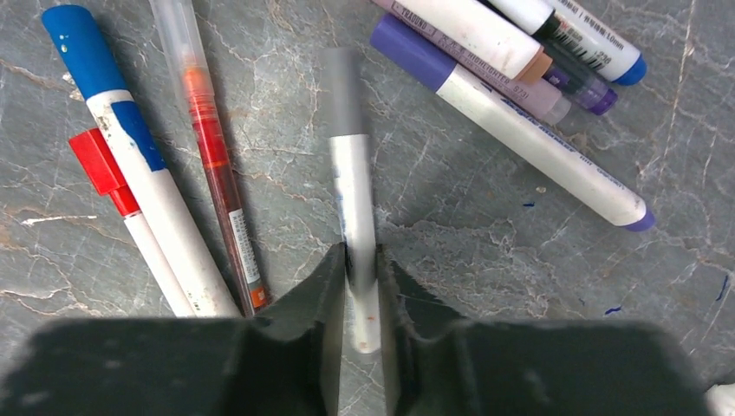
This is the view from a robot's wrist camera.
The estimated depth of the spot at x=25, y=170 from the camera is 6.1 in.
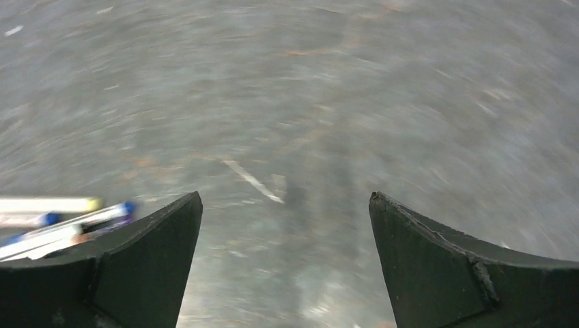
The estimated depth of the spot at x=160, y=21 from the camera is 12.5 in.
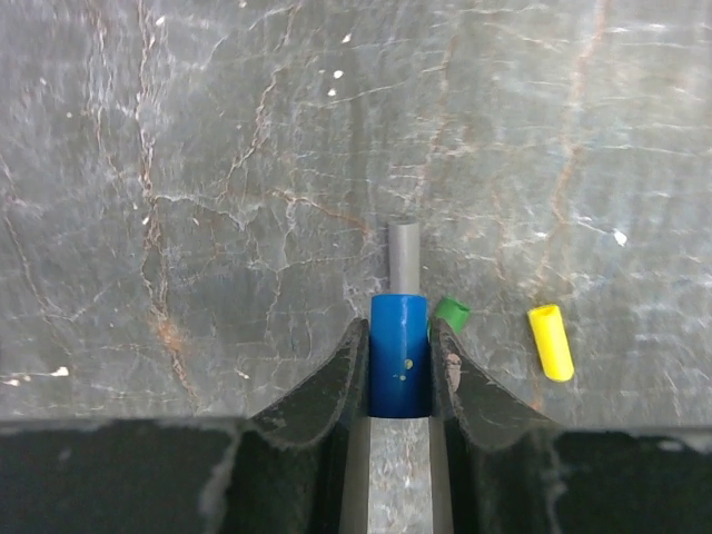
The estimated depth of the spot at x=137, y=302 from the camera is 8.8 in.
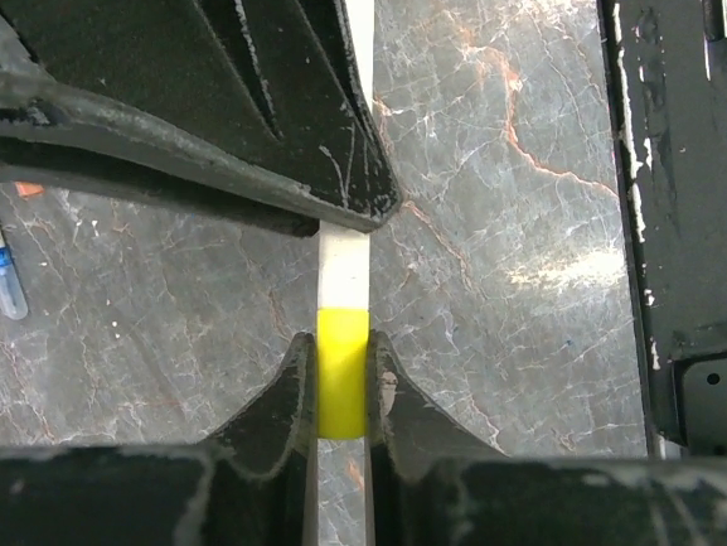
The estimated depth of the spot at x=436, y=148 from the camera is 11.2 in.
